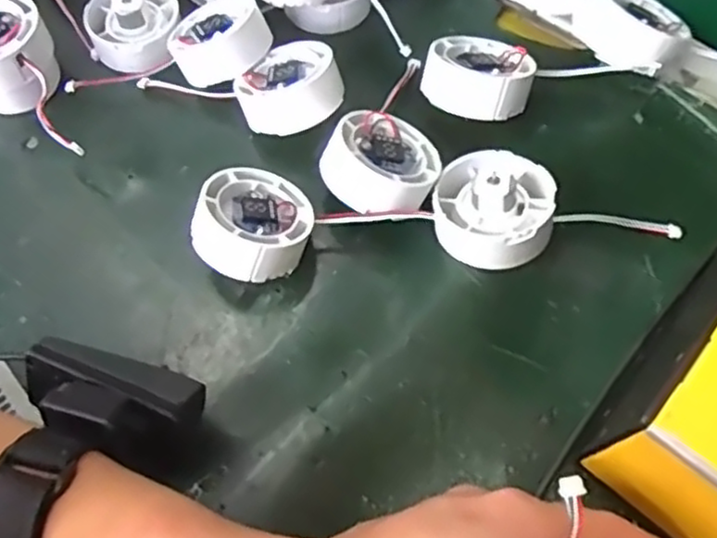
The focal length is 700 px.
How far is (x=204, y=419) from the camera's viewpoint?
0.297 metres

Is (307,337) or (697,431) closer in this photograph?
(697,431)

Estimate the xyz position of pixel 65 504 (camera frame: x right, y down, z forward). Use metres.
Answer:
(-0.094, 0.075, 0.222)

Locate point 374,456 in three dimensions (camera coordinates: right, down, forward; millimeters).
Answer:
(6, 78, 304)

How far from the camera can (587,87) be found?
0.391 meters

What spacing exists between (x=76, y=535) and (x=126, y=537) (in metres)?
0.017

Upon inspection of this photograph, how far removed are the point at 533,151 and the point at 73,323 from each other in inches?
9.71

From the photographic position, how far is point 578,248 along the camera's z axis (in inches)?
13.71

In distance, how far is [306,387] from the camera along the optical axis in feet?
1.021

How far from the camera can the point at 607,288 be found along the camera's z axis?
34.2 cm

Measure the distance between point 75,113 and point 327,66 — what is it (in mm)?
148

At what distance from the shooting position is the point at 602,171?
36.6cm

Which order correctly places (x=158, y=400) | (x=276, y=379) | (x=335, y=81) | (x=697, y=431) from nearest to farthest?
1. (x=697, y=431)
2. (x=158, y=400)
3. (x=276, y=379)
4. (x=335, y=81)

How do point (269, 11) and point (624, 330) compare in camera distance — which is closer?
point (624, 330)

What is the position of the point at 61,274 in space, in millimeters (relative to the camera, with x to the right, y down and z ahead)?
(-146, 3, 331)

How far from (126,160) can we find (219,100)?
0.061 meters

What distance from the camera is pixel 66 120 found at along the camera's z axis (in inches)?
14.53

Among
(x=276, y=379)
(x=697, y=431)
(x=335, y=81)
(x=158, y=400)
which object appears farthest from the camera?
(x=335, y=81)

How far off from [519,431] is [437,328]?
0.054 m

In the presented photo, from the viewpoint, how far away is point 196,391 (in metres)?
0.280

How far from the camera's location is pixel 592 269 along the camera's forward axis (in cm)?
34.5

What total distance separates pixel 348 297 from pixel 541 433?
0.100 meters
